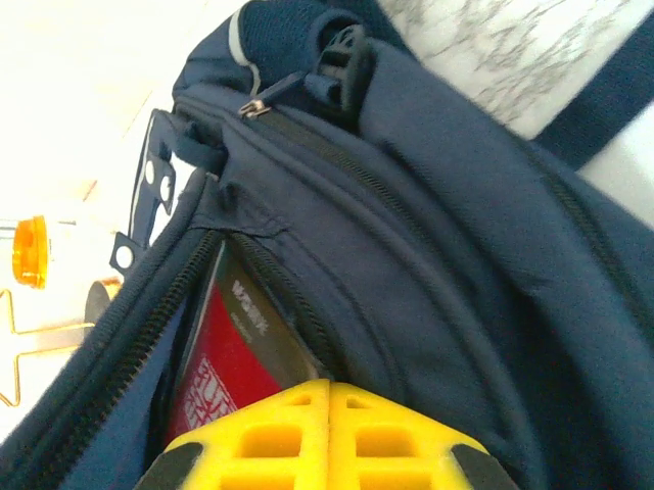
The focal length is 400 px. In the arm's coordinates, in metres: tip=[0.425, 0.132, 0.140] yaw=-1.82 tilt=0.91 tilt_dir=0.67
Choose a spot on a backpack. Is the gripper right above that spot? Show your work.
Backpack: pixel (532, 321)
Spot straight below the gripper: (530, 342)
Gap right in the image ≈ 0.031 m
Gap up in the image ≈ 0.018 m
Image right, in the arm's axes = (cos(yaw), sin(yaw)) = (cos(-1.82), sin(-1.82)) = (-0.247, -0.969)
Image up, in the arm's axes = (-sin(yaw), cos(yaw)) = (0.969, -0.247)
Move = gap right · image right + gap up · image up = 0.031 · (-0.247, -0.969) + 0.018 · (0.969, -0.247) = (0.010, -0.034) m
Goal = tip + move = (0.425, 0.132) + (0.010, -0.034) = (0.435, 0.098) m
Length of the move = √(0.010² + (-0.034)²) = 0.035 m
Lined up (within 0.02 m)? 0.035 ≥ 0.02, so no
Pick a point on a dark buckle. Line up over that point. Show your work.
Dark buckle: pixel (345, 61)
Spot straight below the gripper: (530, 342)
Gap right in the image ≈ -0.039 m
Gap up in the image ≈ 0.115 m
Image right, in the arm's axes = (cos(yaw), sin(yaw)) = (cos(-1.82), sin(-1.82)) = (-0.247, -0.969)
Image up, in the arm's axes = (-sin(yaw), cos(yaw)) = (0.969, -0.247)
Move = gap right · image right + gap up · image up = -0.039 · (-0.247, -0.969) + 0.115 · (0.969, -0.247) = (0.121, 0.009) m
Goal = tip + move = (0.425, 0.132) + (0.121, 0.009) = (0.546, 0.141) m
Length of the move = √(0.121² + 0.009²) = 0.121 m
Already lined up (within 0.02 m)? 0.121 ≥ 0.02, so no
